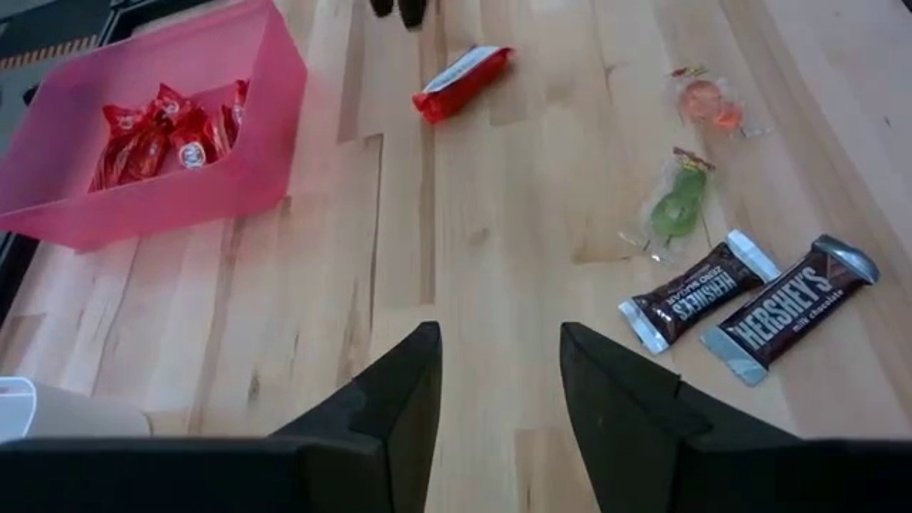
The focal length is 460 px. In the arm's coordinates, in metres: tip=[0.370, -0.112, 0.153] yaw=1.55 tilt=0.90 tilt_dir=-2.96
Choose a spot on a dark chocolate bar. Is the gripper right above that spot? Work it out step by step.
Dark chocolate bar: pixel (764, 328)
Going straight down, the gripper lands at: (554, 441)
Gap right in the picture ≈ 0.110 m
Gap up in the picture ≈ 0.046 m
Picture right, in the arm's axes = (cos(yaw), sin(yaw)) = (cos(1.55), sin(1.55)) = (0.021, 1.000)
Picture up, in the arm's axes = (-sin(yaw), cos(yaw)) = (-1.000, 0.021)
Move = gap right × picture right + gap up × picture up = 0.110 × (0.021, 1.000) + 0.046 × (-1.000, 0.021) = (-0.044, 0.111) m
New position = tip + move = (0.370, -0.112) + (-0.044, 0.111) = (0.326, -0.001) m
Length of the move = √((-0.044)² + 0.111²) = 0.119 m
Lined up (within 0.02 m)? 0.119 ≥ 0.02, so no
